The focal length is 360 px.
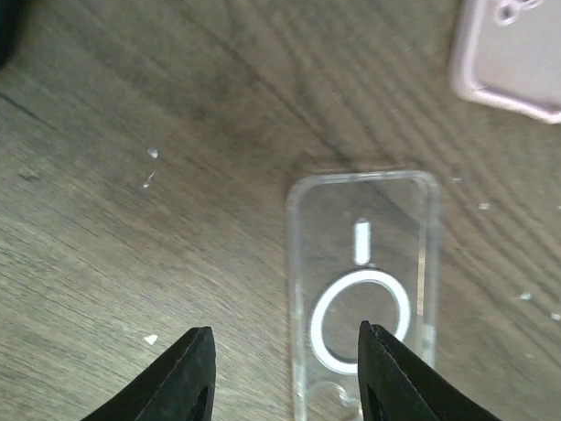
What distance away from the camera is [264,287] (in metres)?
0.165

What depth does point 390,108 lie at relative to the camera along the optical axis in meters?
0.168

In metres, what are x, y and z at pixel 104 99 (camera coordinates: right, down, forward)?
(-0.066, -0.042, 0.136)

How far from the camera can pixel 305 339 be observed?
175 mm

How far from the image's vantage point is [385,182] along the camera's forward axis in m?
0.174

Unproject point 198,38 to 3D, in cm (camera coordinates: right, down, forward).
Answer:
(-3.2, -6.7, 14.1)

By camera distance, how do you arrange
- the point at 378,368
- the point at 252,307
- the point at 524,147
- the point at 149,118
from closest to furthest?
the point at 378,368
the point at 149,118
the point at 252,307
the point at 524,147

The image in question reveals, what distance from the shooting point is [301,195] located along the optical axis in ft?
0.534

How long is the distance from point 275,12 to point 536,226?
186 mm

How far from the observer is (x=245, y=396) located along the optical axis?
172mm

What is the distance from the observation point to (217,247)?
15.6 centimetres

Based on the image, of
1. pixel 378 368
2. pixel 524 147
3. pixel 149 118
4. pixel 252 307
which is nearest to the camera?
pixel 378 368

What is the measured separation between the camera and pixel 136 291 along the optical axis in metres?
0.150

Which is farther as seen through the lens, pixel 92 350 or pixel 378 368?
pixel 92 350

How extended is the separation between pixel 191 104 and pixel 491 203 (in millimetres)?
164

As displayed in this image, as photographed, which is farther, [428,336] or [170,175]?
[428,336]

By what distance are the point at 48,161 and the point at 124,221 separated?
0.113 ft

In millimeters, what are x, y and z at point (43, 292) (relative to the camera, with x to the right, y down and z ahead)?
(-93, 32, 140)

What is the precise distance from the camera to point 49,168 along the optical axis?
134 mm

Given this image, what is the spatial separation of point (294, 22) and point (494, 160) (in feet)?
0.416

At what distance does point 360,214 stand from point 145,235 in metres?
0.098

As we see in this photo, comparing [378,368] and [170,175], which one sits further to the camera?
[170,175]
